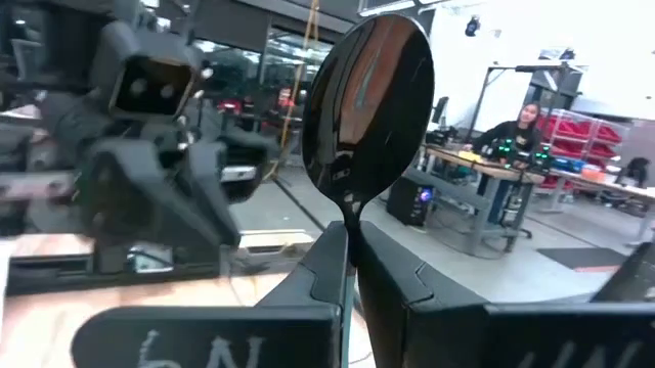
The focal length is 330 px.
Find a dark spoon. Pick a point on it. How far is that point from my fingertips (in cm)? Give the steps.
Where the fingertips would meet: pixel (357, 237), depth ≈ 10.9 cm
Dark spoon: pixel (369, 102), depth ≈ 10.2 cm
Ahead = object depth − fingertip depth = 10.2 − 10.9 = -0.7 cm
Right of the fingertips ≈ 0.3 cm
Down from the fingertips ≈ -4.3 cm
Total distance = √(ahead² + right² + down²) = √((-0.7)² + 0.3² + (-4.3)²) = 4.4 cm
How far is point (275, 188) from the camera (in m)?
4.051
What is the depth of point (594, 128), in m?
4.676
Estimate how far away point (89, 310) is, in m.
0.447
